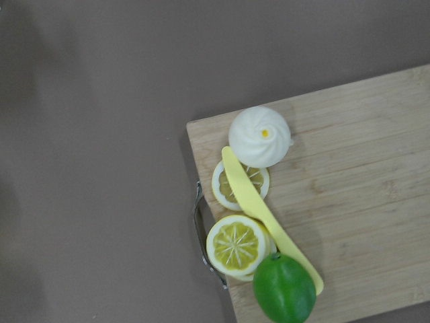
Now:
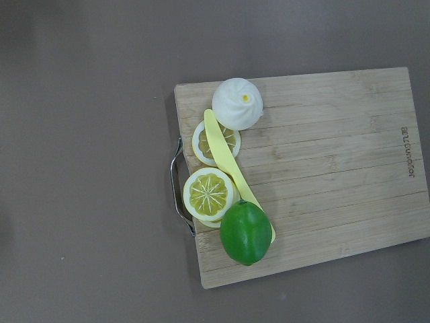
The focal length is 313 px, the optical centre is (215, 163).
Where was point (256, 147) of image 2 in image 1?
[289, 181]
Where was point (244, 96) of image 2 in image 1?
[264, 131]
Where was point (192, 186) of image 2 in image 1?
[216, 238]
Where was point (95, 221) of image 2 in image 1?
[122, 278]
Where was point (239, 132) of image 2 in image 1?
[266, 168]
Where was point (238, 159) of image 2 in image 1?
[268, 199]
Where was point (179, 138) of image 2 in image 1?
[198, 182]
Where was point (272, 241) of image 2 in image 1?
[319, 294]
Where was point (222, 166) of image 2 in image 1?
[249, 211]
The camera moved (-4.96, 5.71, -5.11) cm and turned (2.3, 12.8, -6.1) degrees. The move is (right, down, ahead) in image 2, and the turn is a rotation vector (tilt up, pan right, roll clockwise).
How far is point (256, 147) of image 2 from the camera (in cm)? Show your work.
Match in image 1: (289, 181)
Lens distortion: small
Without the rotation = (289, 181) rotated by (-2.3, -12.8, 6.1) degrees = (215, 197)
Disparity in y = 197 - 147 = 50 px
Pixels from centre = 197 - 163 = 34 px
Depth = (focal length · move down - pixels from centre · move ahead) / disparity = (313 · 5.71 - 34 · (-5.11)) / 50 = (1787.23 - (-173.74)) / 50 = 1960.97 / 50 = 39.2 cm
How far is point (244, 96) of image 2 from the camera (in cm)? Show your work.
Match in image 1: (264, 131)
Lens distortion: small
Without the rotation = (264, 131) rotated by (-2.3, -12.8, 6.1) degrees = (196, 146)
Disparity in y = 146 - 96 = 50 px
Pixels from centre = 146 - 163 = -17 px
Depth = (focal length · move down - pixels from centre · move ahead) / disparity = (313 · 5.71 - (-17) · (-5.11)) / 50 = (1787.23 - 86.87) / 50 = 1700.36 / 50 = 34.0 cm
